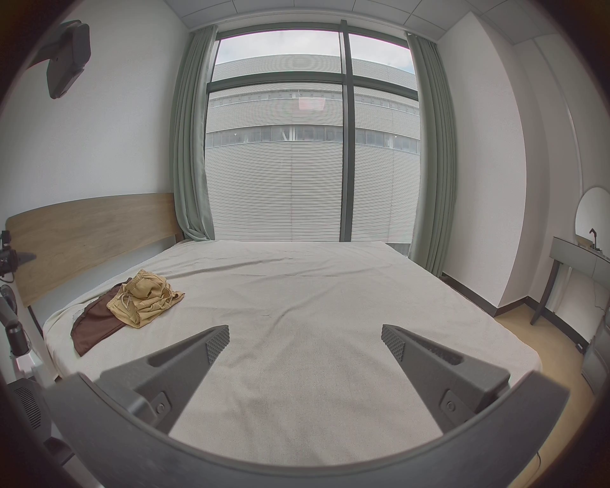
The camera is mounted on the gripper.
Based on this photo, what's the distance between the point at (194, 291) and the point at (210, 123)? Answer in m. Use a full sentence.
The Euclidean distance from the point at (194, 291) to the point at (210, 123) measures 1.59 m.
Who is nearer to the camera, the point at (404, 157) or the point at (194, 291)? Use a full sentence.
In this photo, of the point at (404, 157) and the point at (194, 291), the one closer to the camera is the point at (194, 291).
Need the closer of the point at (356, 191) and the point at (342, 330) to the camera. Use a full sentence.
Measured from the camera, the closer of the point at (356, 191) and the point at (342, 330) is the point at (342, 330).
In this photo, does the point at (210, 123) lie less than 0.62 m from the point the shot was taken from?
No.
